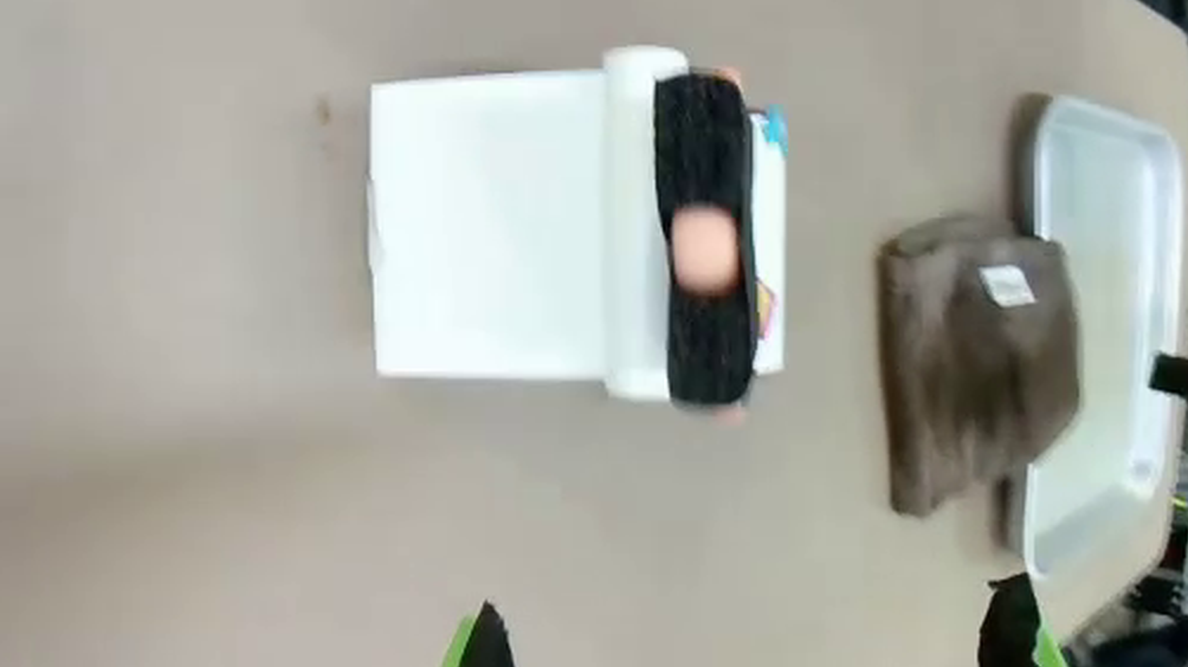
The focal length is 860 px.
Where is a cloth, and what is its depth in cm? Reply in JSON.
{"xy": [976, 363], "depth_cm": 49.4}
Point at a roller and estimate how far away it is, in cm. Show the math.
Location: (699, 249)
Edge pixels: (700, 73), (711, 404)
Apparent size = √((711 - 700)² + (404 - 73)²) = 331 px
Physical size ≈ 7.8 cm
Depth = focal length · physical size / apparent size = 860 · 7.8 / 331 = 20.3 cm
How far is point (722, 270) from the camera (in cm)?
20.0
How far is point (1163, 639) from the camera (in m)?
2.001
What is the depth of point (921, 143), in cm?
48.2
